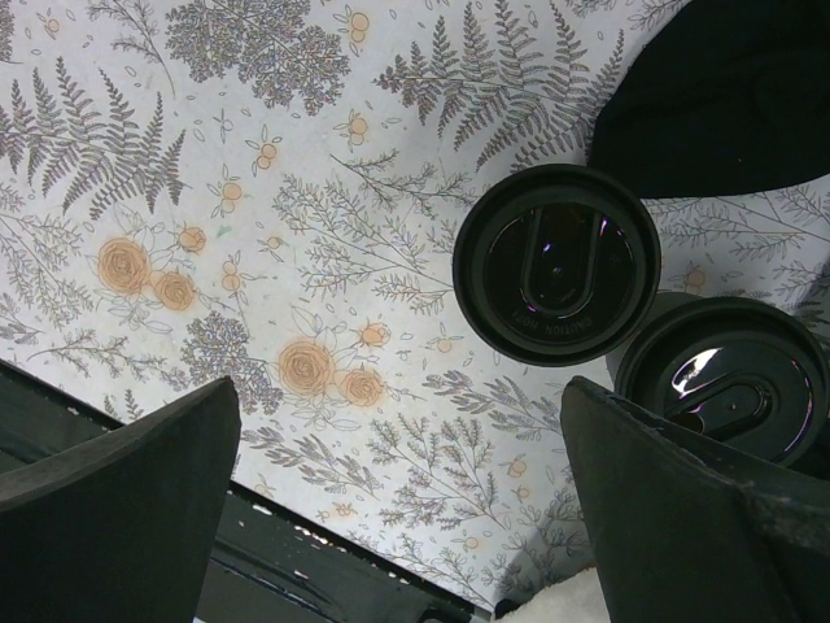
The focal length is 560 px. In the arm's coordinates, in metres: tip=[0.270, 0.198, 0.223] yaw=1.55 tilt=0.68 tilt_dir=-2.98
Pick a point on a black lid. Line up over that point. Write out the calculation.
Black lid: at (723, 369)
Where the gripper would land: (453, 274)
Offset right in the picture ~ 0.121 m
Offset up in the picture ~ -0.021 m
Picture right, in the arm's axes = (cos(yaw), sin(yaw)) = (cos(1.55), sin(1.55)) = (0.021, 1.000)
Picture up, in the arm's axes = (-sin(yaw), cos(yaw)) = (-1.000, 0.021)
Move = offset right * picture right + offset up * picture up = 0.121 * (0.021, 1.000) + (-0.021) * (-1.000, 0.021) = (0.024, 0.121) m
Goal = tip + move = (0.270, 0.198) + (0.024, 0.121) = (0.294, 0.319) m
Distance to move = sqrt(0.024**2 + 0.121**2) = 0.123 m
Lined up to begin with (within 0.02 m)? 0.123 >= 0.02, so no
